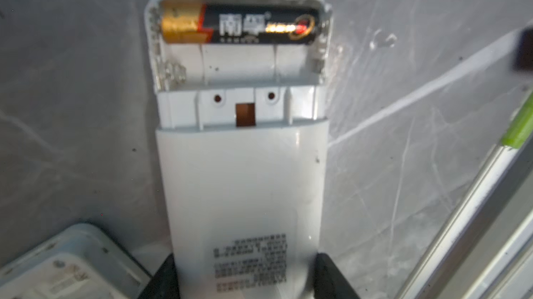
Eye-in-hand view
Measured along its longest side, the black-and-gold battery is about 4 cm.
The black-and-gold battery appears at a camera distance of 7 cm.
